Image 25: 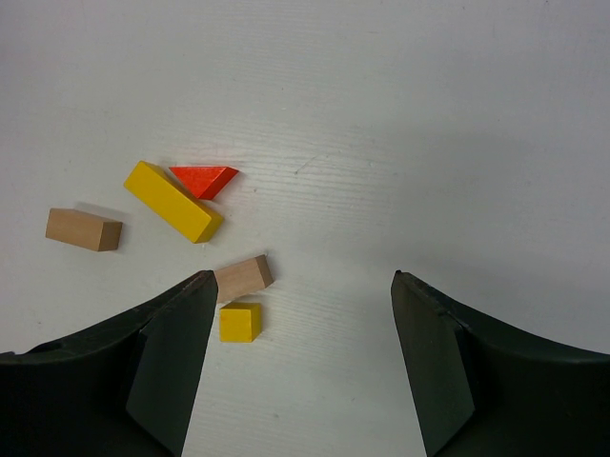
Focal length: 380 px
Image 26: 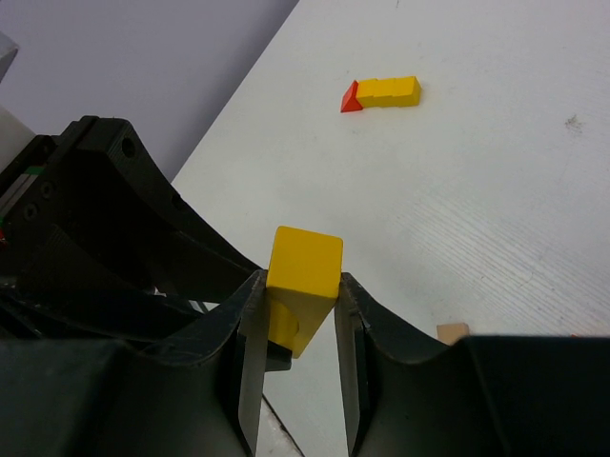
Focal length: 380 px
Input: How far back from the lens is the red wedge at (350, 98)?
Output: Close to 19.0 in.
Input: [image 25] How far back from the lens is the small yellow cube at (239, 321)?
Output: Its depth is about 10.9 in.
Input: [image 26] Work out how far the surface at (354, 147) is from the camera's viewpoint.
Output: Somewhere near 19.2 in.
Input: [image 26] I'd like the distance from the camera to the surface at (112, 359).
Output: Looks like 1.4 in.
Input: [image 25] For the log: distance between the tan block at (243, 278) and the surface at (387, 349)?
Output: Approximately 4.8 in.
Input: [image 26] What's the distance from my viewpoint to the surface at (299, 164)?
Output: Roughly 20.8 in.
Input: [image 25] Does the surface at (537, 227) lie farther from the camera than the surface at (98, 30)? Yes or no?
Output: No
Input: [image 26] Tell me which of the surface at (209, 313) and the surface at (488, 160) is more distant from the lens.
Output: The surface at (488, 160) lies farther out.
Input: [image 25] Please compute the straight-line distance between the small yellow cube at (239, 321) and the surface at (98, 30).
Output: About 10.7 in.
